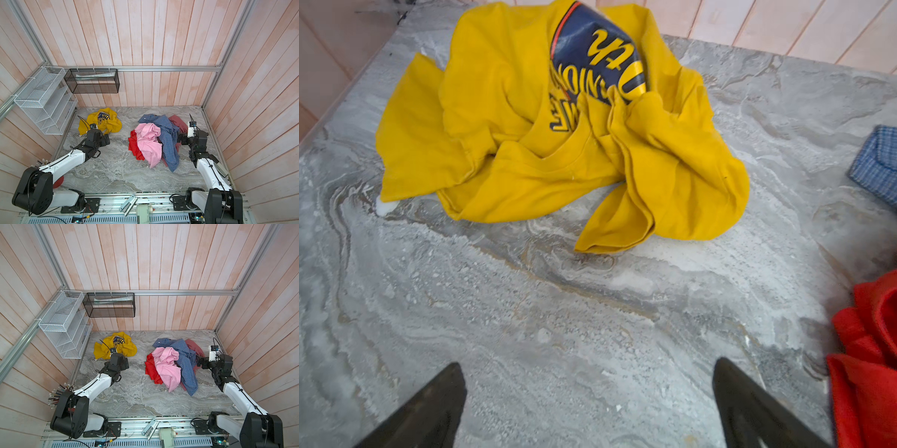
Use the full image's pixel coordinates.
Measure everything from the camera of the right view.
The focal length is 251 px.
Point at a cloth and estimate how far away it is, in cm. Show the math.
Pixel: (532, 155)
Edges: (378, 126), (714, 126)
Apparent size = 714 − 378 = 336 px
True size ≈ 29.8 cm
Depth = focal length × true size ÷ apparent size = 251 × 29.8 ÷ 336 = 22.3 cm
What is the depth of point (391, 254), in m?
0.209
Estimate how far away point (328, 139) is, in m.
0.251
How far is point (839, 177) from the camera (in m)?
0.261
